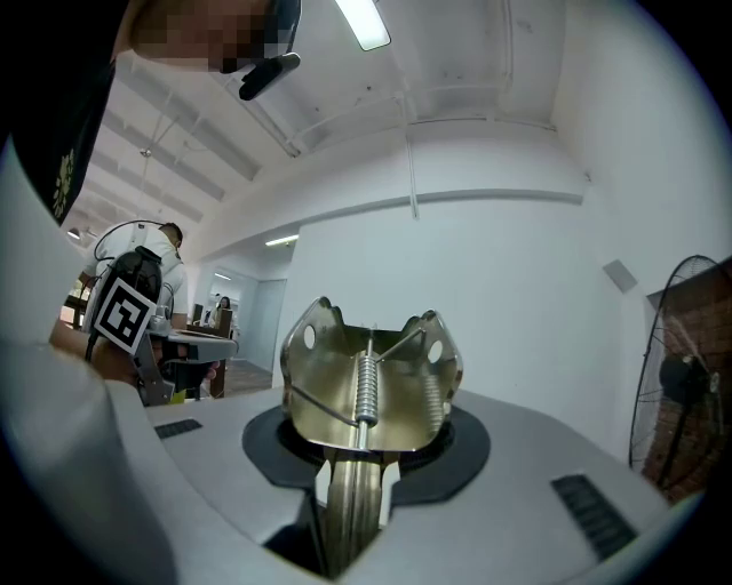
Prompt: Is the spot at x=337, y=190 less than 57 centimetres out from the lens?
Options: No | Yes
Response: No

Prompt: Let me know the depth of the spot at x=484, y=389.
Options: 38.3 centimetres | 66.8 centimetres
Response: 66.8 centimetres

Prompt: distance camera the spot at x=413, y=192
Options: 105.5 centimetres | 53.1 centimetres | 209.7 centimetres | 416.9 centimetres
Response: 105.5 centimetres

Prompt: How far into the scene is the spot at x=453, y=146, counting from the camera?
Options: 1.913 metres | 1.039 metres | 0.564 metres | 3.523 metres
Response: 1.039 metres

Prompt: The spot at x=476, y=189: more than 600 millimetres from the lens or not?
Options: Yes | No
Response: Yes

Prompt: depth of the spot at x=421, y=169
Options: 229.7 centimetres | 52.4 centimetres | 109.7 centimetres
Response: 109.7 centimetres

